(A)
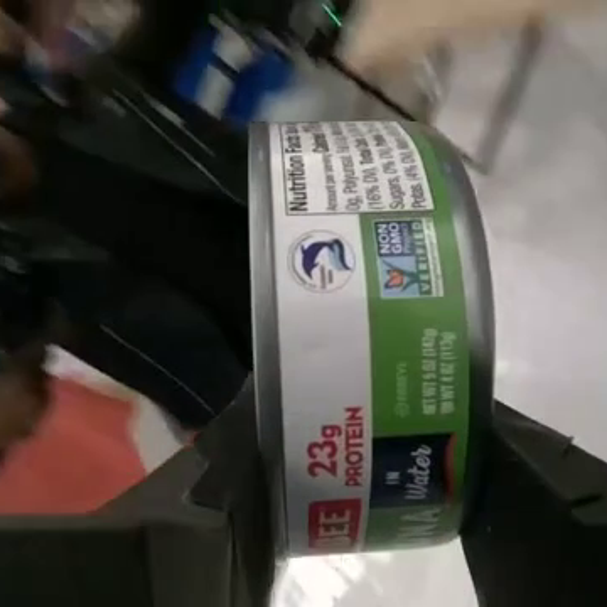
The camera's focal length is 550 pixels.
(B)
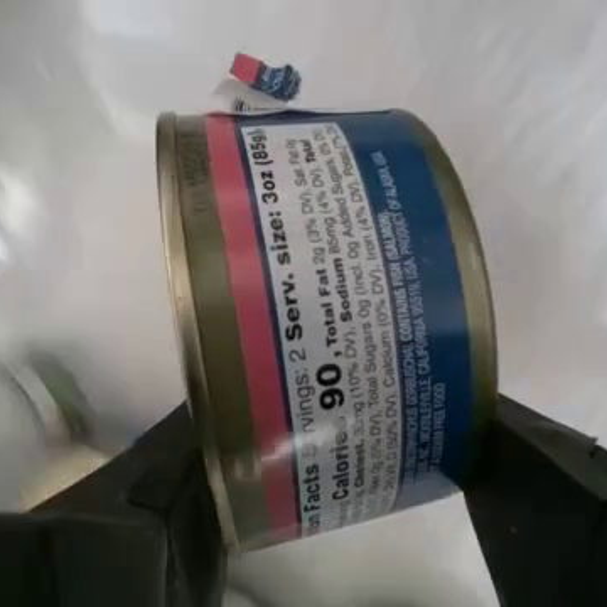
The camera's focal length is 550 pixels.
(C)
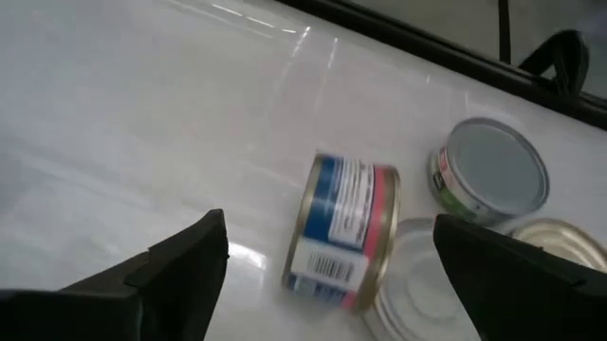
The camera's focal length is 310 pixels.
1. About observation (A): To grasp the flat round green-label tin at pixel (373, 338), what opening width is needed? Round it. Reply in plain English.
The real-world width of the flat round green-label tin at pixel (373, 338) is close to 3 cm.
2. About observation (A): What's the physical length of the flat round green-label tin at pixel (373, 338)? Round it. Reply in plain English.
The span of the flat round green-label tin at pixel (373, 338) along its longest direction is 7 cm.
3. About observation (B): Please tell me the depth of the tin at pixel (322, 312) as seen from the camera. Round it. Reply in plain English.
The distance from the camera to the tin at pixel (322, 312) is 7 cm.
